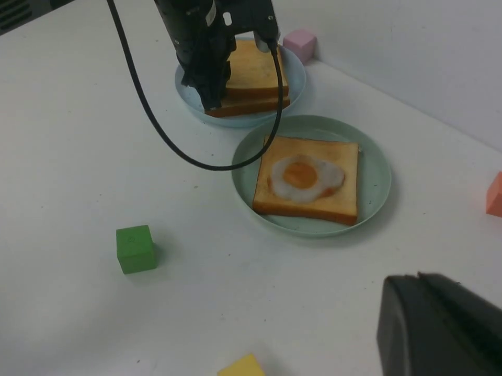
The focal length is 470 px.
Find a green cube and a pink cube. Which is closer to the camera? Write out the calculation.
Green cube: at (136, 255), depth ≈ 48.3 cm
Pink cube: at (301, 39), depth ≈ 69.6 cm
Compare the depths: 48.3 < 69.6
Answer: green cube
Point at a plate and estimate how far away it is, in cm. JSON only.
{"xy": [310, 127], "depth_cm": 62.2}
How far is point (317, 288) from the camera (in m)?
0.489
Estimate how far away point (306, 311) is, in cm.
47.3
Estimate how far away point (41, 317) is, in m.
0.480
